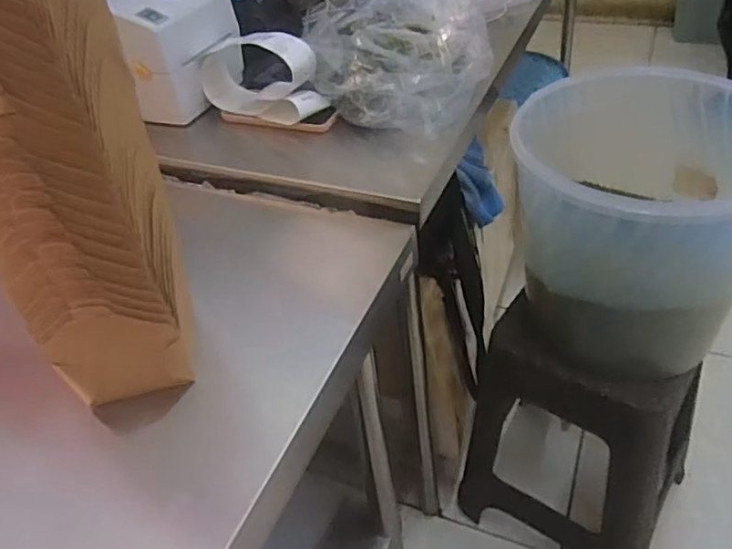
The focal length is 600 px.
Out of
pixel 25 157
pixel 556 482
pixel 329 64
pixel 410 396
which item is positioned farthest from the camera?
pixel 556 482

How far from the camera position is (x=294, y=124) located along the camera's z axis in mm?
797

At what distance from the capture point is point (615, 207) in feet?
2.135

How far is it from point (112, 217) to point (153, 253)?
5.0cm

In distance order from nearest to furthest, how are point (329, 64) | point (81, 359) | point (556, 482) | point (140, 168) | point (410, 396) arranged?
point (140, 168) → point (81, 359) → point (329, 64) → point (410, 396) → point (556, 482)

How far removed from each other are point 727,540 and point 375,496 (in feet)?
2.435

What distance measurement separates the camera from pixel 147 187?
44.3cm

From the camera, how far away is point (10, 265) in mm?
411

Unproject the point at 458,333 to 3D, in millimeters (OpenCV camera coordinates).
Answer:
(158, 98, 1027)

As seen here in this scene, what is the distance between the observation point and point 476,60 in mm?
841

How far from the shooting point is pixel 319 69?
2.683 feet

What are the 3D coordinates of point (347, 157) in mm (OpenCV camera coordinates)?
(-25, -165, 838)

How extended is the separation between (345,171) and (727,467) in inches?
40.45

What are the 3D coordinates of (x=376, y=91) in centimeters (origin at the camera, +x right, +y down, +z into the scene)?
(1.5, -23.9, 77.3)

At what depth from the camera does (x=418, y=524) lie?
4.100 feet

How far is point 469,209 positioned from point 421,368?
293 mm

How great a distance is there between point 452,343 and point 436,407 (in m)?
0.119

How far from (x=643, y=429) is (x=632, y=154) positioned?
0.425 metres

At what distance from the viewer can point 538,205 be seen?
739 millimetres

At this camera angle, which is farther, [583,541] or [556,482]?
[556,482]

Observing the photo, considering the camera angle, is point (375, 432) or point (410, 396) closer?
point (375, 432)

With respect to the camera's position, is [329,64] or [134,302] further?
[329,64]

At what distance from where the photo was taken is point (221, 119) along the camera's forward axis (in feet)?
2.859
